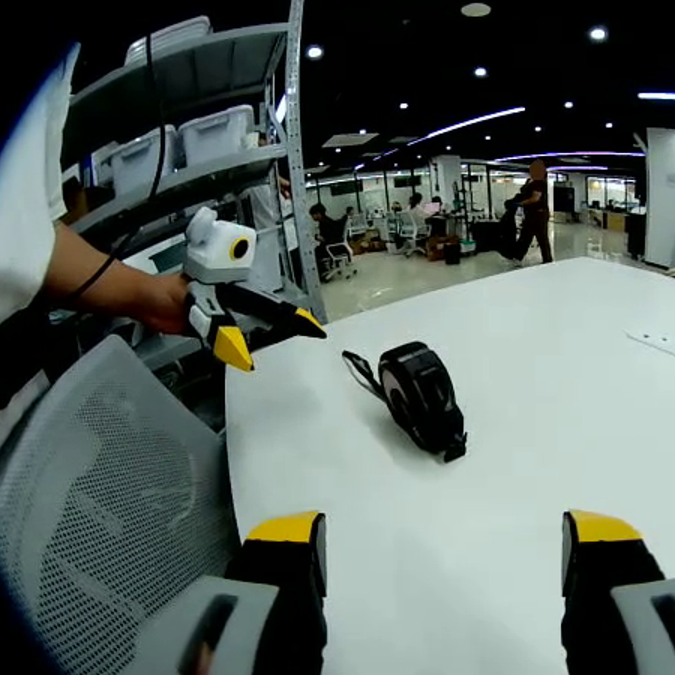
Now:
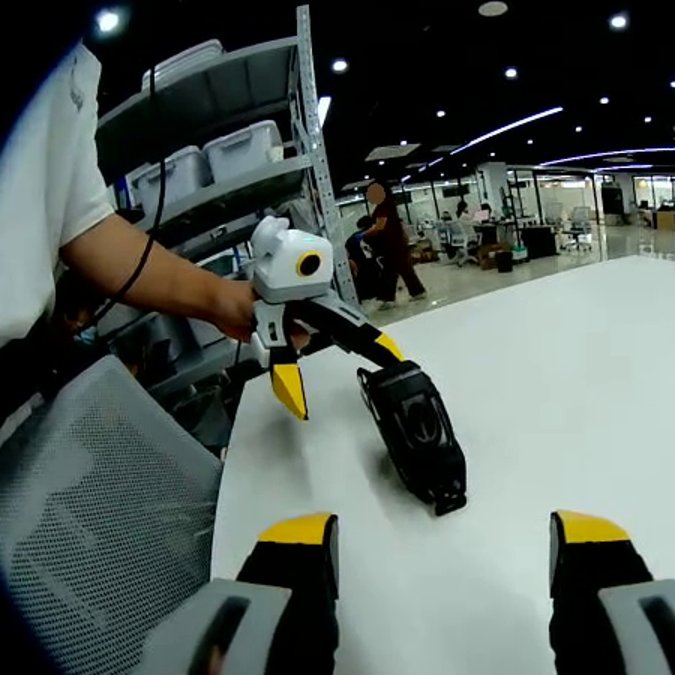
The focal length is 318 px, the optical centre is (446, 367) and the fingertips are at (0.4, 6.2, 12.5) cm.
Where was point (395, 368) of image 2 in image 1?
[406, 347]
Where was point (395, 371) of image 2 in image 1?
[407, 349]
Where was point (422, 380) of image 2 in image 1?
[433, 357]
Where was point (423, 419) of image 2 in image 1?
[438, 385]
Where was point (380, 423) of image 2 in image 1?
[393, 392]
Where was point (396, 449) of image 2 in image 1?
[410, 410]
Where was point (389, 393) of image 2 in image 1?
[405, 366]
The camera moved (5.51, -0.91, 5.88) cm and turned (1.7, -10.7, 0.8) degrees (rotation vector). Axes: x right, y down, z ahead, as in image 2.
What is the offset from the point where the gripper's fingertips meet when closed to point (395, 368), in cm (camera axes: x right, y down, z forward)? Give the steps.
In image 1: (406, 347)
Lens distortion: small
With the camera's turn undone = (406, 347) rotated by (-1.7, 10.7, -0.8) degrees = (465, 357)
Parallax in x = 465 - 395 = 70 px
Pixels from centre = 465 - 446 = 19 px
Depth = (focal length * move right - pixels from centre * move ahead) / parallax = (318 * 5.51 - 19 * 5.88) / 70 = (1752.18 - 111.72) / 70 = 1640.46 / 70 = 23.4 cm
Right of the camera = (x - centre x) * depth / focal length = (395 - 446) * 23.4 / 318 = -3.8 cm
Down from the camera = (y - centre y) * depth / focal length = (368 - 367) * 23.4 / 318 = 0.1 cm
Offset = (right, down, depth) - fingertips = (-3.8, 0.1, 23.4) - (0.4, 6.2, 12.5) = (-4.2, -6.1, 10.9) cm
Between the fingers? no
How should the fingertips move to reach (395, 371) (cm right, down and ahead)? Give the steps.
In image 1: (407, 349)
Lens distortion: small
With the camera's turn undone = (407, 349) rotated by (-1.7, 10.7, -0.8) degrees = (466, 359)
Parallax in x = 466 - 395 = 71 px
Pixels from centre = 466 - 446 = 20 px
Depth = (focal length * move right - pixels from centre * move ahead) / parallax = (318 * 5.51 - 20 * 5.88) / 71 = (1752.18 - 117.6) / 71 = 1634.58 / 71 = 23.0 cm
Right of the camera = (x - centre x) * depth / focal length = (395 - 446) * 23.0 / 318 = -3.7 cm
Down from the camera = (y - centre y) * depth / focal length = (371 - 367) * 23.0 / 318 = 0.3 cm
Offset = (right, down, depth) - fingertips = (-3.7, 0.3, 23.0) - (0.4, 6.2, 12.5) = (-4.1, -5.9, 10.5) cm
Between the fingers? no
